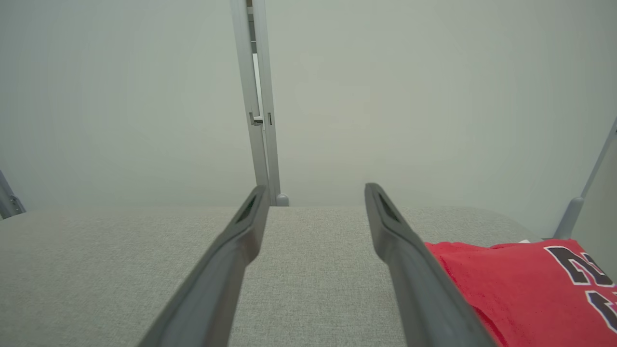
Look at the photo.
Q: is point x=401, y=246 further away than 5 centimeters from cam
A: yes
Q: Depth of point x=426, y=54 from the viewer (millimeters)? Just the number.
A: 589
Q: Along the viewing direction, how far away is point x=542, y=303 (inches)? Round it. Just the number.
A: 8
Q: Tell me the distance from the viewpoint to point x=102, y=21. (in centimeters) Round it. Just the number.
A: 59
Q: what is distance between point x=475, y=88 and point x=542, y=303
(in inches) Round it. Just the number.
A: 23
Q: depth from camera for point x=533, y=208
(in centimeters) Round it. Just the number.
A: 73
